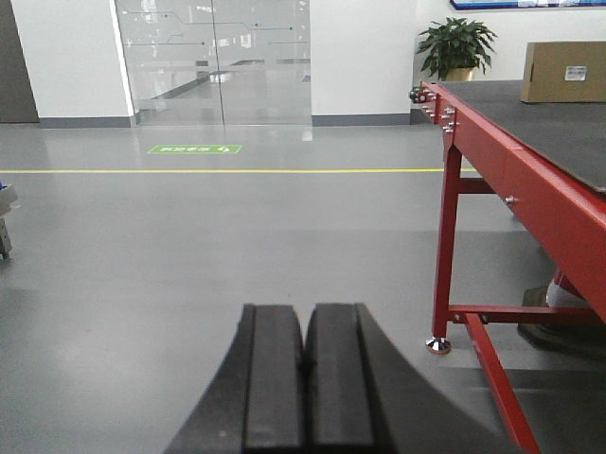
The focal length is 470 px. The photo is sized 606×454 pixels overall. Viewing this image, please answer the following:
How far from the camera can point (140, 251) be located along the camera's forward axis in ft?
7.066

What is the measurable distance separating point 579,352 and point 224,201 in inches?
73.16

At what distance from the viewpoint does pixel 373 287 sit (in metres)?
1.817

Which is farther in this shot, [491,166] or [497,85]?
[497,85]

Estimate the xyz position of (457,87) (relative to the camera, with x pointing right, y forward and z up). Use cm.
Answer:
(53.2, 162.8, 42.8)

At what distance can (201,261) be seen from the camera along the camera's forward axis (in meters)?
2.047

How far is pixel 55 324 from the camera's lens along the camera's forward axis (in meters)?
1.664

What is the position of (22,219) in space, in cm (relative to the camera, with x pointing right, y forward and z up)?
(-149.4, 254.8, -4.2)

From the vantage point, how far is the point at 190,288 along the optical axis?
1.847 metres

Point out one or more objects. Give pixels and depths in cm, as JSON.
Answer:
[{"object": "cardboard package", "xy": [566, 72], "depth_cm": 126.3}]

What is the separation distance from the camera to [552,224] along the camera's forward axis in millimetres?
665

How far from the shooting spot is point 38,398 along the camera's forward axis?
1347mm

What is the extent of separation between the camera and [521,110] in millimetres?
1197

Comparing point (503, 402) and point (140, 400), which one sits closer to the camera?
point (503, 402)

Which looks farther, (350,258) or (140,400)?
(350,258)

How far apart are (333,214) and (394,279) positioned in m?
0.687

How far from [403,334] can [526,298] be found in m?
0.479

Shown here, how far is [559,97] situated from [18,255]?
7.275 ft
